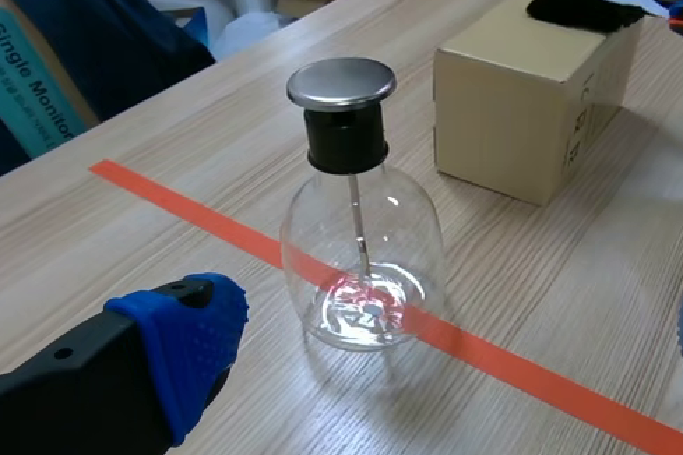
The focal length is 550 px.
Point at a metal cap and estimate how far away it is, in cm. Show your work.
Location: (347, 83)
Endpoints: (288, 84), (395, 84)
Size in the image = 395 - 288 = 107 px
True size ~ 4.8 cm
Distance from the camera = focal length * true size / size in the image = 550 * 4.8 / 107 = 24.7 cm
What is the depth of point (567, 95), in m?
0.352
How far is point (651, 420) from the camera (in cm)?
28.8
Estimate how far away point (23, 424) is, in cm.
6.3
